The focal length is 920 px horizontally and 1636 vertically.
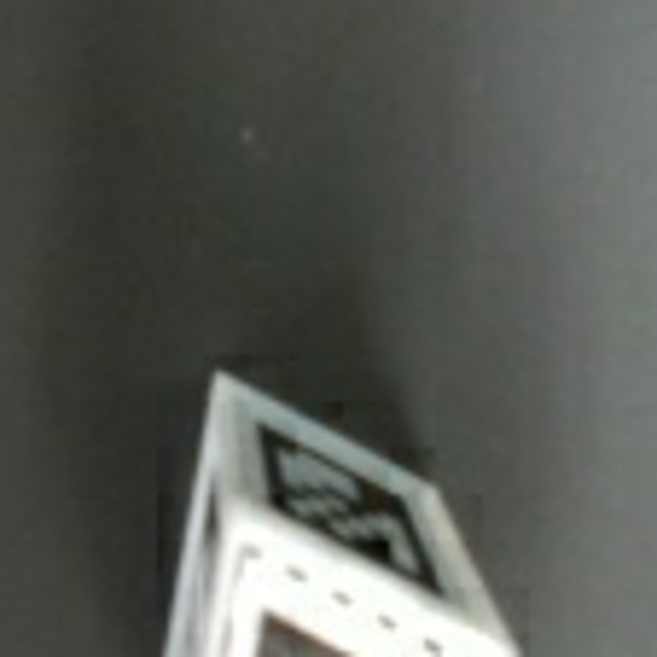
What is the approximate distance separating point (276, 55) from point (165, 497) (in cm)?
3.5

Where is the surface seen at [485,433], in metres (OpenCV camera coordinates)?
(0.021, 0.008, 0.125)

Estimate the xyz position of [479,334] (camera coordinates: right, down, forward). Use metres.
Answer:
(0.020, 0.000, 0.123)

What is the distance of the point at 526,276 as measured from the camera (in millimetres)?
124

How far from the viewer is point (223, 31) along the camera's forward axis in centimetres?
11.4

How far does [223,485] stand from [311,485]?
0.012 meters

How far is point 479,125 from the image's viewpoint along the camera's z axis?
121mm

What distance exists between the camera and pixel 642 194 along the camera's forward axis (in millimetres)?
125

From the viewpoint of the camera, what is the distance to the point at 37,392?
11.5cm

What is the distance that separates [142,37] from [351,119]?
0.089ft

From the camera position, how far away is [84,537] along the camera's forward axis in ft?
0.387

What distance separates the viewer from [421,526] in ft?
0.365

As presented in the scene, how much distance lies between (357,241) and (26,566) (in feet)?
0.162

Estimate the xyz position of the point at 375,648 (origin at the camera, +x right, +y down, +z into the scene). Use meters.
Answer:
(0.005, 0.018, 0.094)

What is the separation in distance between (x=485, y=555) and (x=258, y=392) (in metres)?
0.034

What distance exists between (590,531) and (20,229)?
0.079m

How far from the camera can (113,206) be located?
11.4cm

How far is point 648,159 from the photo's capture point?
0.125 m
